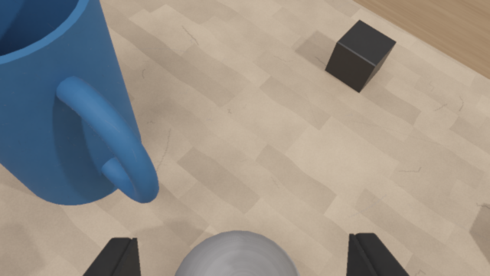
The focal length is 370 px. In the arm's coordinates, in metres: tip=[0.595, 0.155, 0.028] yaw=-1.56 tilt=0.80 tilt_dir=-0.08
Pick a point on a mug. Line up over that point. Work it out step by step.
Mug: pixel (49, 125)
Spot straight below the gripper: (240, 267)
Error right in the image ≈ -0.071 m
Error up in the image ≈ 0.046 m
Image right, in the arm's axes = (cos(yaw), sin(yaw)) = (cos(-1.56), sin(-1.56)) = (0.011, -1.000)
Image up, in the arm's axes = (-sin(yaw), cos(yaw)) = (1.000, 0.011)
Move = error right × image right + error up × image up = -0.071 × (0.011, -1.000) + 0.046 × (1.000, 0.011) = (0.045, 0.072) m
New position = tip + move = (0.595, 0.155) + (0.045, 0.072) = (0.640, 0.227) m
Distance to move = √(0.045² + 0.072²) = 0.085 m
Lined up to begin with (within 0.02 m)? 0.085 ≥ 0.02, so no
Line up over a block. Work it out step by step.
Block: pixel (359, 55)
Spot straight below the gripper: (240, 267)
Error right in the image ≈ 0.079 m
Error up in the image ≈ 0.132 m
Image right, in the arm's axes = (cos(yaw), sin(yaw)) = (cos(-1.56), sin(-1.56)) = (0.011, -1.000)
Image up, in the arm's axes = (-sin(yaw), cos(yaw)) = (1.000, 0.011)
Move = error right × image right + error up × image up = 0.079 × (0.011, -1.000) + 0.132 × (1.000, 0.011) = (0.133, -0.078) m
New position = tip + move = (0.595, 0.155) + (0.133, -0.078) = (0.728, 0.077) m
Distance to move = √(0.133² + (-0.078)²) = 0.154 m
Lined up to begin with (within 0.02 m)? 0.154 ≥ 0.02, so no
